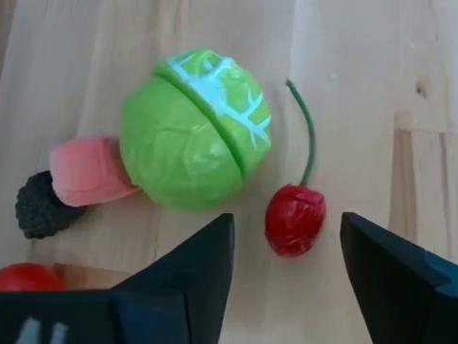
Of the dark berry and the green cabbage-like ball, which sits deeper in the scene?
The dark berry

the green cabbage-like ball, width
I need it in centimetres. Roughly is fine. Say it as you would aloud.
Five centimetres

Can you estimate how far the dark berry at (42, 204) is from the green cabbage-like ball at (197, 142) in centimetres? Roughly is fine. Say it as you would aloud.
Seven centimetres

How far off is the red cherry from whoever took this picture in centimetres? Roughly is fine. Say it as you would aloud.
Eleven centimetres

